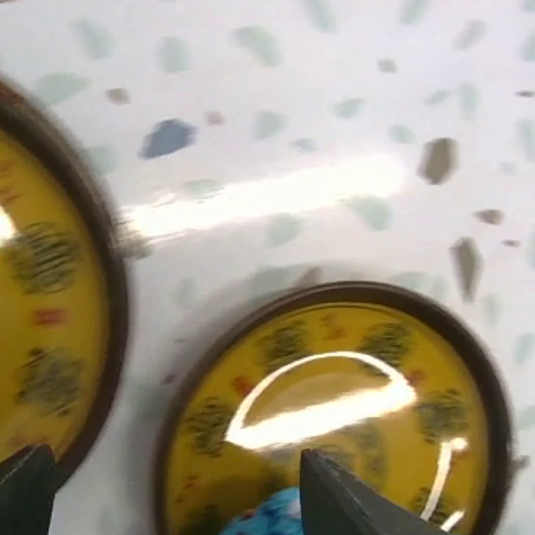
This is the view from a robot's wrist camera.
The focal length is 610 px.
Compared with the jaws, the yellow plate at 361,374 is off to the right.
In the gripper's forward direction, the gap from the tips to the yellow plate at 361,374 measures 8 cm.
